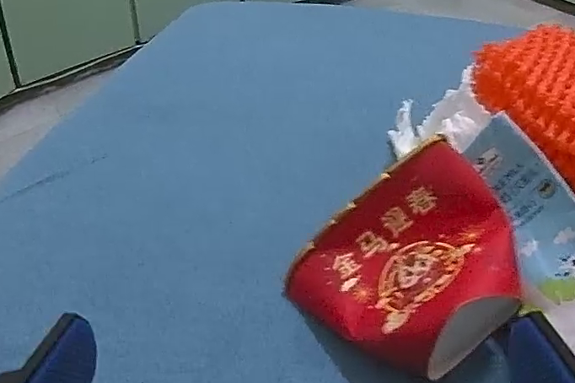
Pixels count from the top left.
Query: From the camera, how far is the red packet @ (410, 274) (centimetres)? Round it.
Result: 20 cm
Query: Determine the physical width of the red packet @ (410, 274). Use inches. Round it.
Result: 3 in
